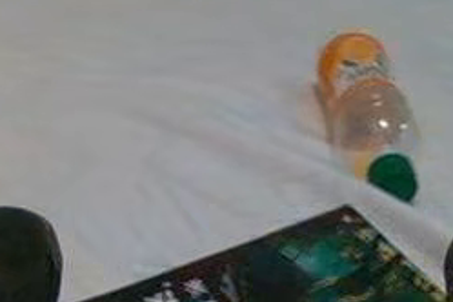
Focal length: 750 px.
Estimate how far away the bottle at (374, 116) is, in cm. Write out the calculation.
Physical span ≈ 6.0 cm
Edge pixels: (328, 127), (408, 108)
Span in the image = √((408 - 328)² + (127 - 108)²) = 82 px
Depth = focal length × physical span / span in the image = 750 × 6.0 / 82 = 54.9 cm
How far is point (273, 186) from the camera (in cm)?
49.0
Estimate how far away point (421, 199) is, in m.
0.493
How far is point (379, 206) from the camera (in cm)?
47.5
